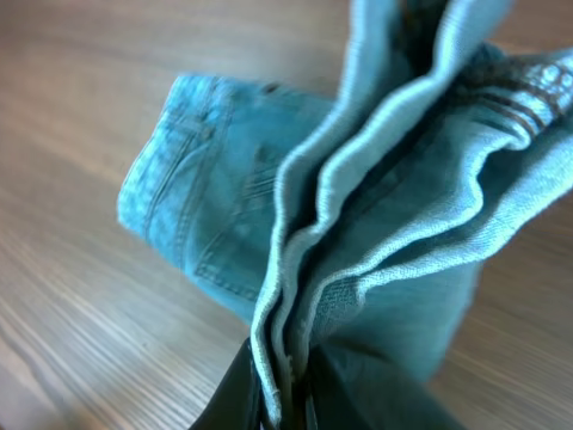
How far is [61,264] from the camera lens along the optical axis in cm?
45.4

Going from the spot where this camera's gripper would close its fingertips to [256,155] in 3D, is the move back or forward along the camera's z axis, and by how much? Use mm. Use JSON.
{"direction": "forward", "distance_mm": 239}

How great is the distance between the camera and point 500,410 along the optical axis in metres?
0.280

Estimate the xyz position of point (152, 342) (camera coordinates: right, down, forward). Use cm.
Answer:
(-13.8, 13.1, 39.7)

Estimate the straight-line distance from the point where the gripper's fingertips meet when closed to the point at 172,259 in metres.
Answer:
0.265

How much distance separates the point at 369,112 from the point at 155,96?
39.0cm

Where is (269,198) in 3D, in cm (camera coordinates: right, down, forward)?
(-1.4, -1.3, 32.5)

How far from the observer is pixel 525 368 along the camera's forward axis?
27.6cm

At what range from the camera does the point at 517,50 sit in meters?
0.295

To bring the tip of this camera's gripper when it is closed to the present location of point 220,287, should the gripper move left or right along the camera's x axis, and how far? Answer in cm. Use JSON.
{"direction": "left", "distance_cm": 5.4}

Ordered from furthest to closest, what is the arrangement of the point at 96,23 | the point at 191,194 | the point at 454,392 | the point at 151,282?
the point at 96,23 > the point at 151,282 > the point at 191,194 > the point at 454,392

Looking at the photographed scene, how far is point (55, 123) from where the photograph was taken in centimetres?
47.8

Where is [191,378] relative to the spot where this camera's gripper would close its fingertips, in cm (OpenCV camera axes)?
(-9.3, 12.4, 28.2)

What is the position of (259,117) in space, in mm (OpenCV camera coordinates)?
(-23, -83, 330)

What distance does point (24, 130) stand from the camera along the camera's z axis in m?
0.500

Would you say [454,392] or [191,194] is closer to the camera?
[454,392]

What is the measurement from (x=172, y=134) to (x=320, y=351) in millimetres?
303

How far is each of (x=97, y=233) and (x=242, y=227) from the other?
0.683ft

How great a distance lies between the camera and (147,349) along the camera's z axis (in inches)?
15.69

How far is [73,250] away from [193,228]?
0.208m

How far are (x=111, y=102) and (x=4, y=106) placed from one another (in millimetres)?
194

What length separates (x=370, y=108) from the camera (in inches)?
3.30

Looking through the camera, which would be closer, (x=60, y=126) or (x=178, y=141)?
(x=178, y=141)

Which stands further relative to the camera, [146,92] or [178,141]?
[146,92]

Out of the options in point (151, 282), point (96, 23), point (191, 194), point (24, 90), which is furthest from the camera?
point (24, 90)

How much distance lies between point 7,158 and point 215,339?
1.251 ft

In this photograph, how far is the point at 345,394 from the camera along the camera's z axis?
2.52 inches
